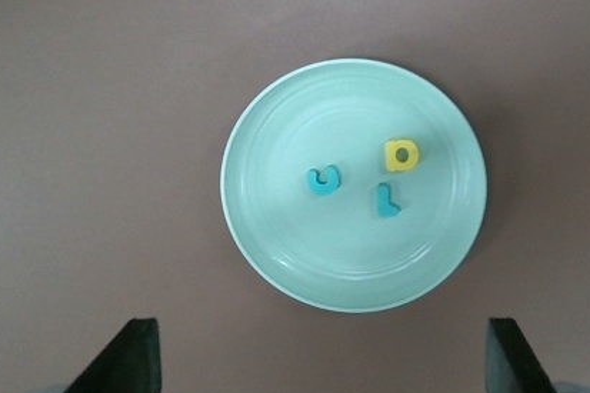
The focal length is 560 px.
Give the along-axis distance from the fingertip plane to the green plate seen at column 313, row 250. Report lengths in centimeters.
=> 27.2 centimeters
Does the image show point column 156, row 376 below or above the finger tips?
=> below
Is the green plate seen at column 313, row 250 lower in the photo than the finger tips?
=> no
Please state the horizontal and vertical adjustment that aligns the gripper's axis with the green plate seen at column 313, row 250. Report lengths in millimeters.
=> left by 27 millimeters; down by 65 millimeters
